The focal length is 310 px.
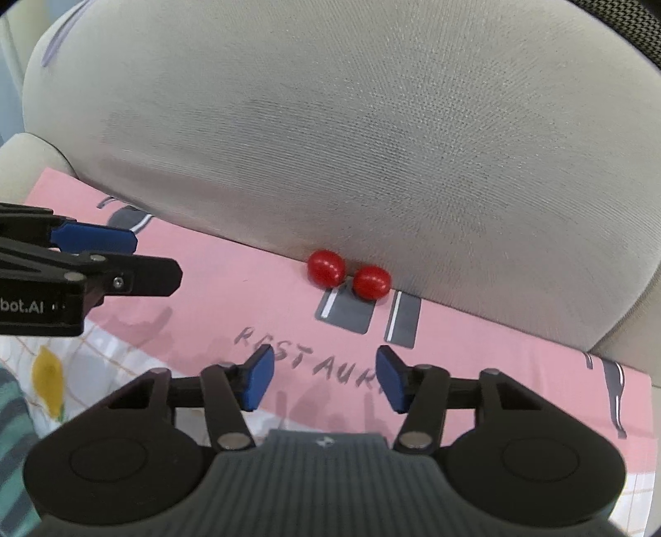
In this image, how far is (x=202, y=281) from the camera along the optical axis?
25.9 cm

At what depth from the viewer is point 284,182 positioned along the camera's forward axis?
0.237m

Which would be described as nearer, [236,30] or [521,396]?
[521,396]

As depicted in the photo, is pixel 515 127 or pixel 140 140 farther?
pixel 140 140

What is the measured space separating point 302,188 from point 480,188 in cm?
13.4

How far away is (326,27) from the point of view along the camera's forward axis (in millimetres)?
160

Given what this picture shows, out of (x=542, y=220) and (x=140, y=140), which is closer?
(x=542, y=220)

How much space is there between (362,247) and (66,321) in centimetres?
21.8

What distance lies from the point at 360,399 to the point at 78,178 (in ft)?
1.562

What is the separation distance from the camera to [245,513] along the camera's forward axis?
0.034 meters

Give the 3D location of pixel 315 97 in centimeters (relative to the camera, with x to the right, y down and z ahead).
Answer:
(-1.0, -12.8, 19.0)

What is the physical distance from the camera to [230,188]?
0.255m

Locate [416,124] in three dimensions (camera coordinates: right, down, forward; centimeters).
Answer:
(5.8, -10.4, 18.3)

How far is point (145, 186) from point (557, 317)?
0.439 m

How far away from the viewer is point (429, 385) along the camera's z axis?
0.291 feet

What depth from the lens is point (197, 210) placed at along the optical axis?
0.284 meters

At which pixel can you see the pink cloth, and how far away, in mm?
(231, 285), 259 mm

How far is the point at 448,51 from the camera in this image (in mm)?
149
